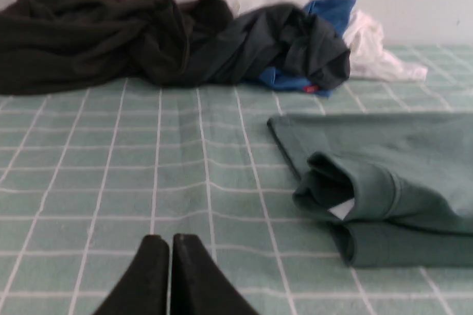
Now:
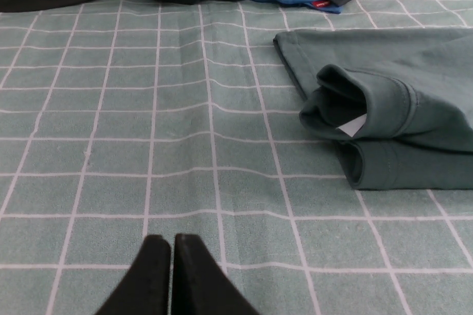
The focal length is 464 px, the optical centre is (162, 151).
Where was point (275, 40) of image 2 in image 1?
[269, 123]
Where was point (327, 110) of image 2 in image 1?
[318, 192]
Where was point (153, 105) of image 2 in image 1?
[153, 184]
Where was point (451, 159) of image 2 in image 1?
[439, 239]
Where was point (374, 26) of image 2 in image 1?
[362, 109]
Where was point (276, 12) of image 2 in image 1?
[269, 95]
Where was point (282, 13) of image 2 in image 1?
[275, 96]
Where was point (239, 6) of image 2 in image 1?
[234, 91]
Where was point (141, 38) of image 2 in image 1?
[143, 120]
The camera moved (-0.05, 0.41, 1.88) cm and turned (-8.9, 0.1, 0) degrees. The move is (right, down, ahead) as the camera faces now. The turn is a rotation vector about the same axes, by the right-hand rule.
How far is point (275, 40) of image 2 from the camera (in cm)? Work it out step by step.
Match in image 1: (269, 123)
Lens distortion: small
With the camera's turn undone = (269, 123) rotated by (8.9, -0.1, 0) degrees = (270, 49)
Parallax in y = 49 - 40 = 9 px, too small to triangulate
Depth ≈ 47.6 cm
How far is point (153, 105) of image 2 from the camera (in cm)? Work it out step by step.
Match in image 1: (153, 184)
Lens distortion: small
With the camera's turn undone = (153, 184) rotated by (8.9, -0.1, 0) degrees = (152, 112)
Parallax in y = 112 - 105 = 7 px, too small to triangulate
Depth ≈ 39.6 cm
